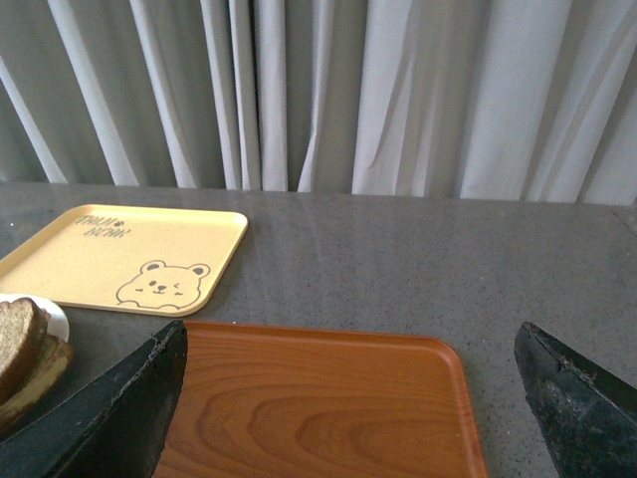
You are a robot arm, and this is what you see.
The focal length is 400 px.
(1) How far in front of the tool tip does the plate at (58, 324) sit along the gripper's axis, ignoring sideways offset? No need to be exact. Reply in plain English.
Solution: Measured along the approach axis, the fingertips are short of the plate at (58, 324) by 23 cm.
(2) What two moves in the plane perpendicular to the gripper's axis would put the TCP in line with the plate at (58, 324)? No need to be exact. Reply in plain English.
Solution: In the gripper frame, pointing the fingers straight at the plate at (58, 324) calls for a shift of 27 cm left and 20 cm down.
